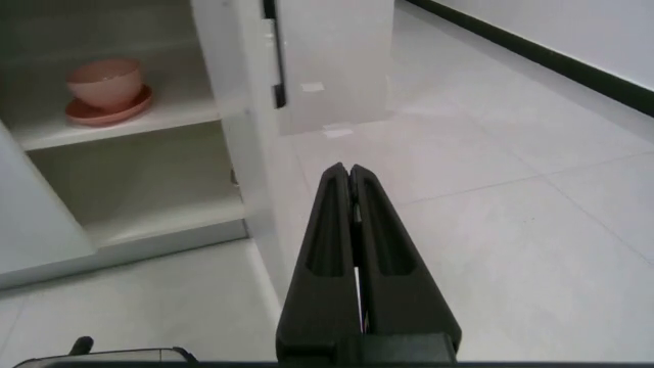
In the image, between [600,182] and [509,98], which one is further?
[509,98]

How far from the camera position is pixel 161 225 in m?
0.784

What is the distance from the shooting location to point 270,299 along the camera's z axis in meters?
0.768

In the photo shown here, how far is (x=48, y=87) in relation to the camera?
76.0cm

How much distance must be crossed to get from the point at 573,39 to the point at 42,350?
2.081 m

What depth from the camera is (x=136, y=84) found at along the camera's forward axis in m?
0.647

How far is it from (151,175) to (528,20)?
1823 millimetres

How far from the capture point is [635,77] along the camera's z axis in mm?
1271

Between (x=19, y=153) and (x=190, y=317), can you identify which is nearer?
(x=19, y=153)

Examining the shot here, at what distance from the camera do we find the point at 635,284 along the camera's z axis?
2.485 ft

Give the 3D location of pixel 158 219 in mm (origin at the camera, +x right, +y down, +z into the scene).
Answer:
(-398, 82, 796)

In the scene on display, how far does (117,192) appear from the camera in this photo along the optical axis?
0.863m

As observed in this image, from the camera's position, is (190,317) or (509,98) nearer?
(190,317)

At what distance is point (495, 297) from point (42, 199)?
956mm

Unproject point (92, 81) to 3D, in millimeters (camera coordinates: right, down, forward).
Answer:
(-467, -208, 665)

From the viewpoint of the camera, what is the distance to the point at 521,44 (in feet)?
5.592

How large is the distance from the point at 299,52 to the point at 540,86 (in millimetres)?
1035
